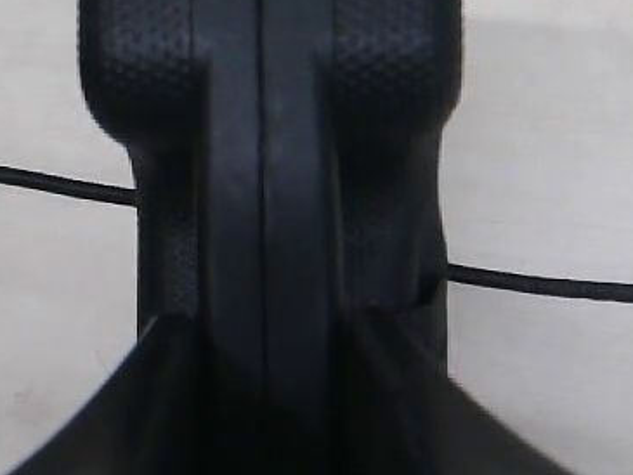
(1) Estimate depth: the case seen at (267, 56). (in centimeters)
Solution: about 10 centimetres
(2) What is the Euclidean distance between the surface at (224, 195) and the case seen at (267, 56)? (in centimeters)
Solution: about 2 centimetres
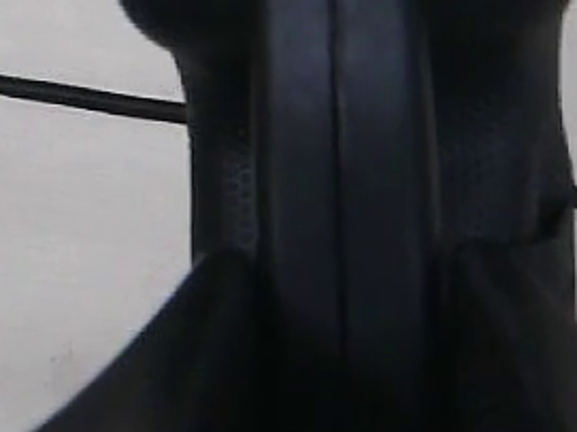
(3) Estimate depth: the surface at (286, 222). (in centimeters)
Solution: about 11 centimetres
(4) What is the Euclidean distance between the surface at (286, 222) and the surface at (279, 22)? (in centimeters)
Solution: about 2 centimetres
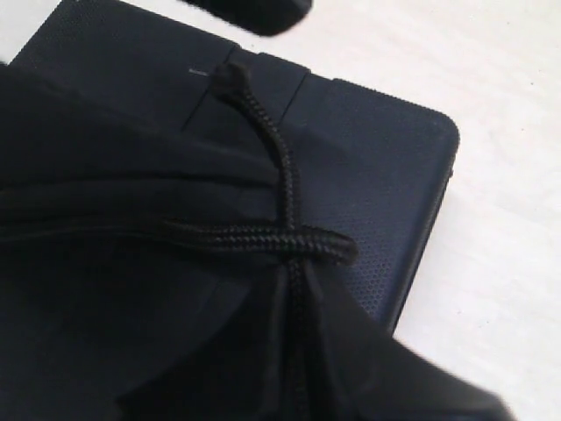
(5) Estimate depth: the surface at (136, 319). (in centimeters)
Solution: about 16 centimetres
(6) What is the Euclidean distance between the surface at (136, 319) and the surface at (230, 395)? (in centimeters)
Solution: about 12 centimetres
